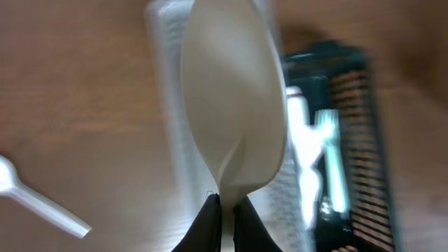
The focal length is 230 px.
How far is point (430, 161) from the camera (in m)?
0.394
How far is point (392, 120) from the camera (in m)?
0.383
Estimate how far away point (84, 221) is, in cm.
29.1
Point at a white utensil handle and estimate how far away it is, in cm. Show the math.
Pixel: (49, 210)
Endpoints: (13, 189), (86, 232)
Apparent span = √((86 - 13)² + (232 - 189)²) = 85 px
Actual span ≈ 10.2 cm
Depth = focal length × actual span / apparent span = 230 × 10.2 / 85 = 27.6 cm
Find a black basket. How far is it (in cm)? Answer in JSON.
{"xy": [327, 69], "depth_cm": 32.6}
